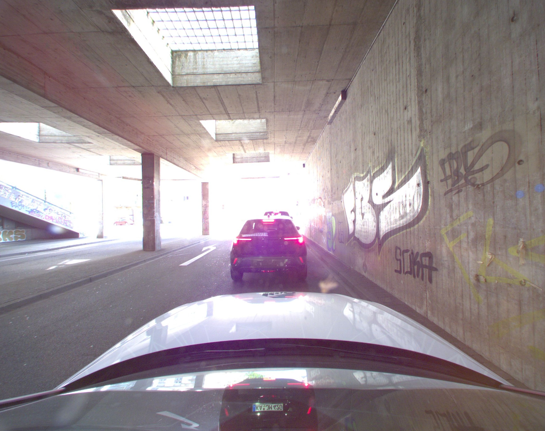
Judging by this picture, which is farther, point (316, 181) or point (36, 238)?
point (36, 238)

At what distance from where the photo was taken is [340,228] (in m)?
6.49

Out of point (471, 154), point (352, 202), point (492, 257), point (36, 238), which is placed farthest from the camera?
point (36, 238)

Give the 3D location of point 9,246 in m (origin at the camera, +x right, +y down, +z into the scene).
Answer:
(-14.93, 1.77, 11.43)

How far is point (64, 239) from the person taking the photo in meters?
14.7

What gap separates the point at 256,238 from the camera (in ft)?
14.6

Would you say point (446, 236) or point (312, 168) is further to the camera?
point (312, 168)

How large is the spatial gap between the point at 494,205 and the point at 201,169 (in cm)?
1457

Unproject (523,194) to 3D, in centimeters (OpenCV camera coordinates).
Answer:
(204, -16, 168)

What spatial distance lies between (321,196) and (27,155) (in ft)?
50.1

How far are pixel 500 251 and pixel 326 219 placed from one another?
6.37 metres

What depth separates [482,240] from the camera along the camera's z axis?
2025 mm

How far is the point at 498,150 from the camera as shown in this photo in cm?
186

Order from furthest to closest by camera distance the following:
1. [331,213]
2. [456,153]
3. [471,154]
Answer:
[331,213] → [456,153] → [471,154]

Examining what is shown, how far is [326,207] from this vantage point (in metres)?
8.16

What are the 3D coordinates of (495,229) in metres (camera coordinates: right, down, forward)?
(2.05, 0.14, 1.91)

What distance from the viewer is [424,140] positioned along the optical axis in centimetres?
276

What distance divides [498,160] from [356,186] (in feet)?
10.7

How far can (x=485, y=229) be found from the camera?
200cm

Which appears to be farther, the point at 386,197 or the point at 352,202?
the point at 352,202

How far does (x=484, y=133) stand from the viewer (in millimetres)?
1988

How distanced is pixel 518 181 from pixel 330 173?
5.87 metres

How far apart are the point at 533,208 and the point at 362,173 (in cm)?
323
